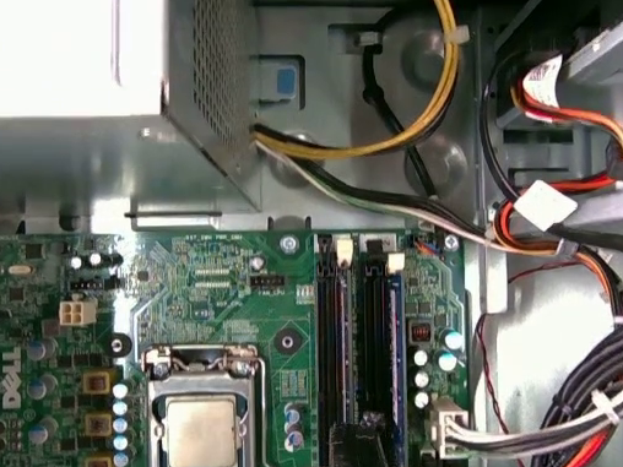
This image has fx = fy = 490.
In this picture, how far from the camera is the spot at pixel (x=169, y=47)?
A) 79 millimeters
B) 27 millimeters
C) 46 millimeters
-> A)
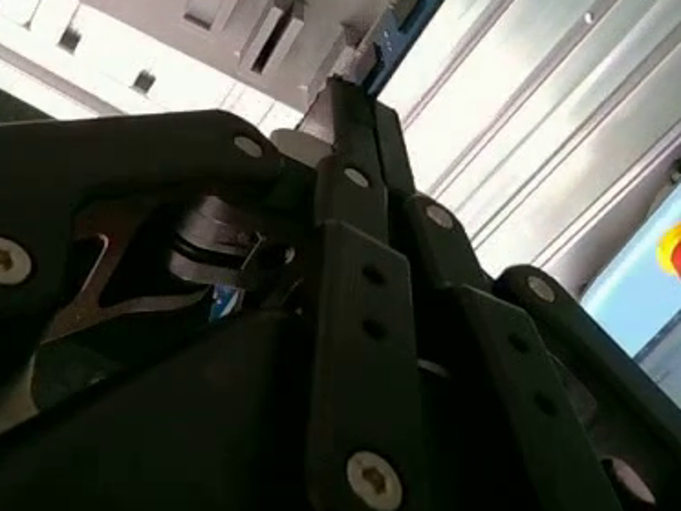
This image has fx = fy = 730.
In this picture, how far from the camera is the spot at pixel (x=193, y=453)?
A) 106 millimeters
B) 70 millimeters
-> B)
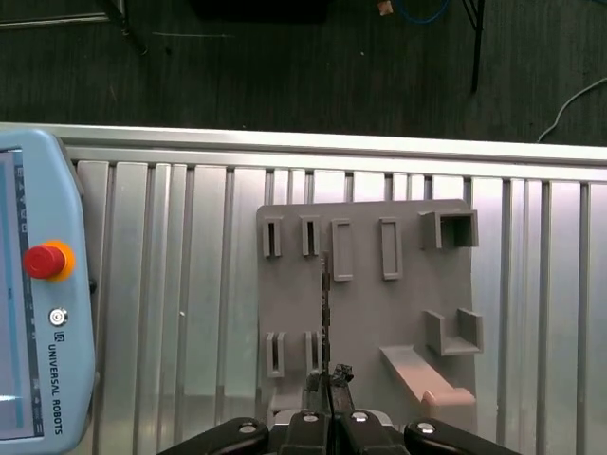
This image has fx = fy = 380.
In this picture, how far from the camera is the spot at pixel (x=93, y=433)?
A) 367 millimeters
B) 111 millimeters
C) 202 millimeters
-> A)
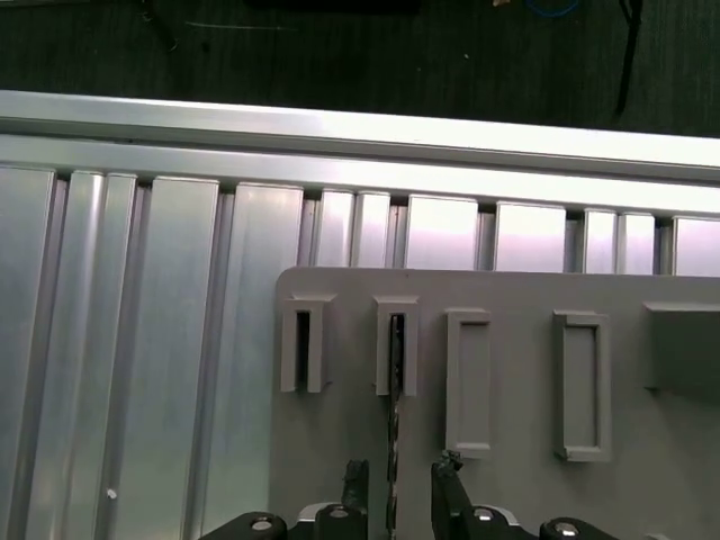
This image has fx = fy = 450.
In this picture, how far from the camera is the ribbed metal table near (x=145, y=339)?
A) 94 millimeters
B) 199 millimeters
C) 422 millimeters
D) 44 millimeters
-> B)
